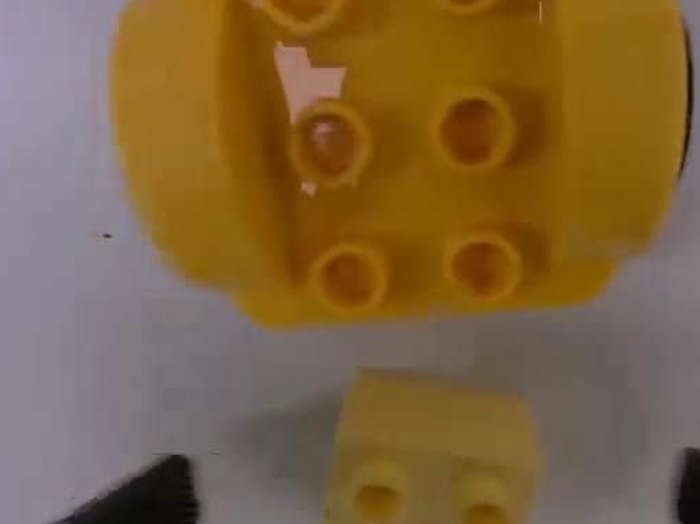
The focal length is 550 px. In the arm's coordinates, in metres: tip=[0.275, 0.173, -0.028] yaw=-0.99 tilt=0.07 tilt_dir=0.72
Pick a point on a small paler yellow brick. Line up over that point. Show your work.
Small paler yellow brick: pixel (426, 485)
Where the gripper would land: (434, 483)
Error right in the picture ≈ -0.001 m
Error up in the picture ≈ 0.008 m
Picture right, in the arm's axes = (cos(yaw), sin(yaw)) = (cos(-0.99), sin(-0.99)) = (0.549, -0.836)
Picture up, in the arm's axes = (-sin(yaw), cos(yaw)) = (0.836, 0.549)
Move = error right * picture right + error up * picture up = -0.001 * (0.549, -0.836) + 0.008 * (0.836, 0.549) = (0.006, 0.005) m
Goal = tip + move = (0.275, 0.173) + (0.006, 0.005) = (0.281, 0.178) m
Distance to move = sqrt(0.006^2 + 0.005^2) = 0.008 m
Lined up already (within 0.02 m)? 0.008 < 0.02, so yes
